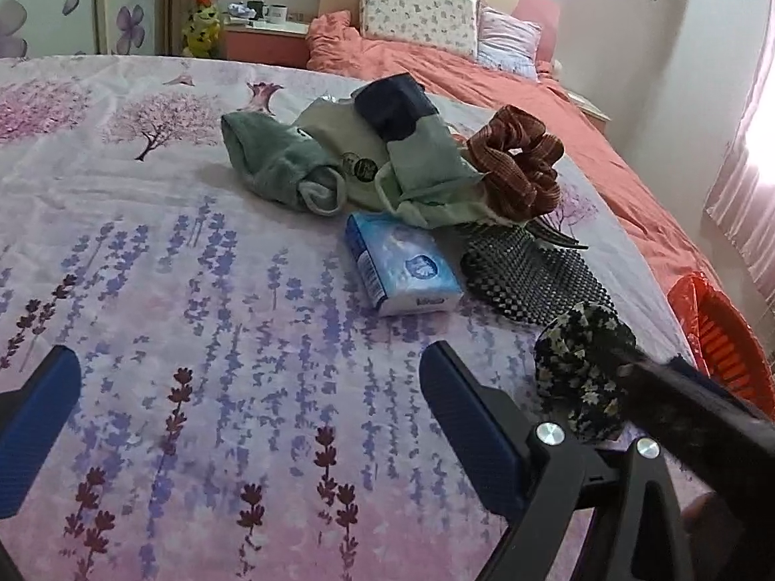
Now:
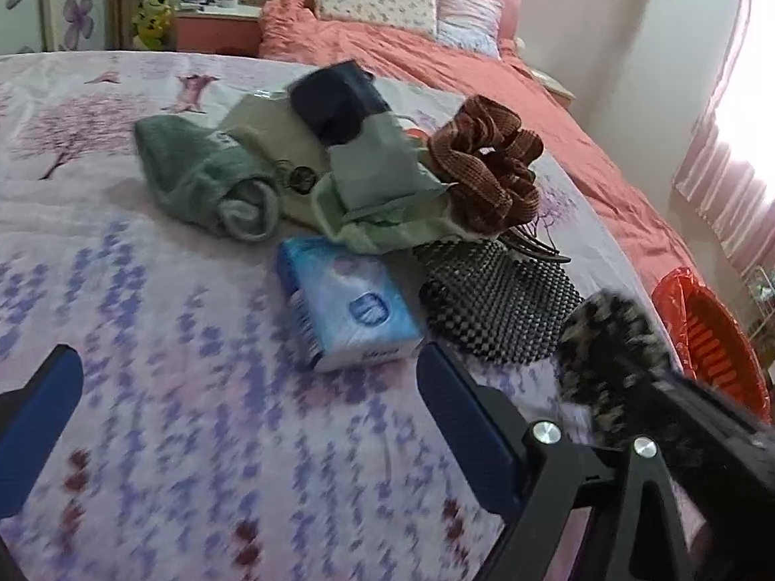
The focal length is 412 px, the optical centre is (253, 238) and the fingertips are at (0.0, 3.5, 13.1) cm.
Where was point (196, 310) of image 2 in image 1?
[281, 265]
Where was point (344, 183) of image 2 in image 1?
[401, 170]
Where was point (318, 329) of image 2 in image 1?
[381, 279]
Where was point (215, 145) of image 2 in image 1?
[293, 138]
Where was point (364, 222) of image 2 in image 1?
[417, 202]
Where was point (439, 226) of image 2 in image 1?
[477, 210]
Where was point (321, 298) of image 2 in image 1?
[383, 256]
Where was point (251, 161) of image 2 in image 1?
[323, 152]
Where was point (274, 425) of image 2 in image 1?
[346, 353]
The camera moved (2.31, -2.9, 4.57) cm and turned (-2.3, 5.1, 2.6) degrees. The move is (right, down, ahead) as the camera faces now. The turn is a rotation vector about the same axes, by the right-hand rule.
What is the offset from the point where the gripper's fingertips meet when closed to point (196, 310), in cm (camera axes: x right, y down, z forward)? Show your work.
Match in image 1: (281, 265)
Lens distortion: small
With the camera's turn undone = (281, 265) rotated by (2.3, -5.1, -2.6) degrees = (245, 248)
Disparity in y = 248 - 310 = -62 px
Pixels from centre = 248 - 238 = 10 px
Depth = (focal length · move down - pixels from centre · move ahead) / disparity = (412 · (-2.9) - 10 · 4.57) / (-62) = (-1194.8 - 45.7) / (-62) = -1240.5 / (-62) = 20.0 cm
Right of the camera = (x - centre x) · depth / focal length = (196 - 253) · 20.0 / 412 = -2.8 cm
Down from the camera = (y - centre y) · depth / focal length = (310 - 238) · 20.0 / 412 = 3.5 cm
Offset = (right, down, depth) - fingertips = (-2.8, 3.5, 20.0) - (0.0, 3.5, 13.1) = (-2.8, 0.0, 6.9) cm
Between the fingers? no
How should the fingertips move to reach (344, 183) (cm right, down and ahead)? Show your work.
Match in image 1: (401, 170)
Lens distortion: too large to triangulate
Depth ≈ 20.6 cm
Right of the camera ≈ 4.7 cm
Down from the camera ≈ -2.8 cm
Offset = (right, down, depth) - fingertips = (4.7, -2.8, 20.6) - (0.0, 3.5, 13.1) = (4.7, -6.3, 7.5) cm
Between the fingers? no
